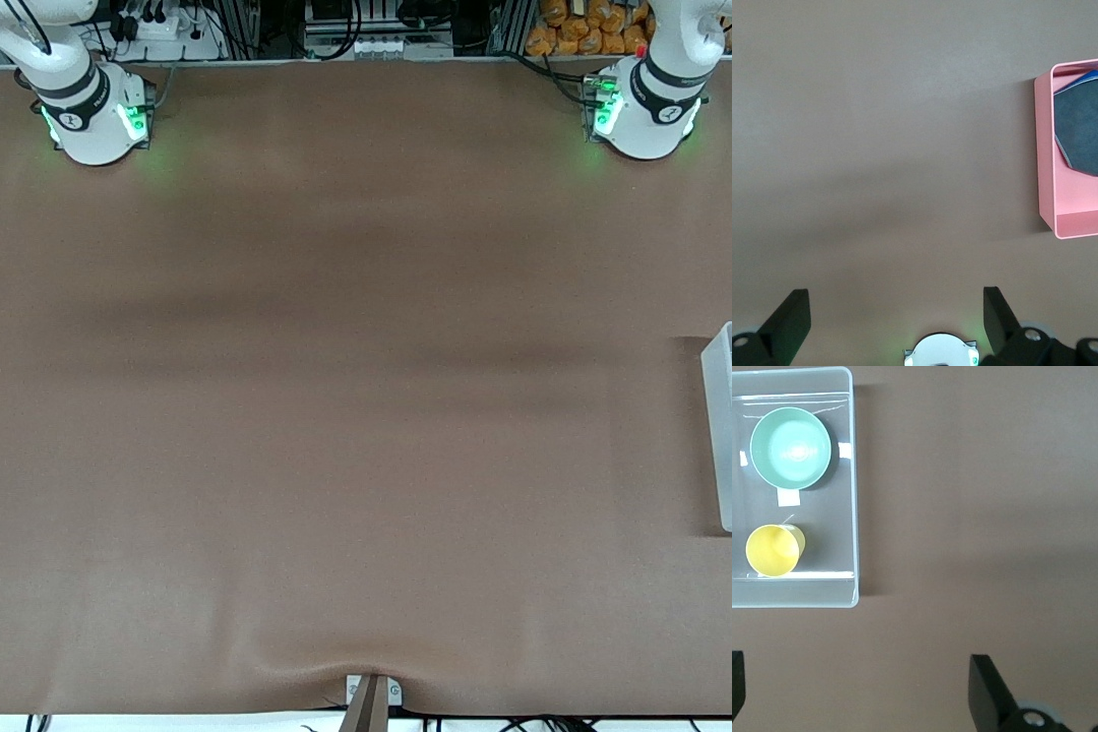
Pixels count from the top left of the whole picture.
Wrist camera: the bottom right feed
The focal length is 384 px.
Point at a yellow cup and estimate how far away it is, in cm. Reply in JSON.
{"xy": [772, 550], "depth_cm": 57.1}
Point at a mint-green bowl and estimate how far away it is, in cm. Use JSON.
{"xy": [791, 449], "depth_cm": 60.2}
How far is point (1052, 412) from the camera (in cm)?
57.9
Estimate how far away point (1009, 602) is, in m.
0.622
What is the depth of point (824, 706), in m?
0.661
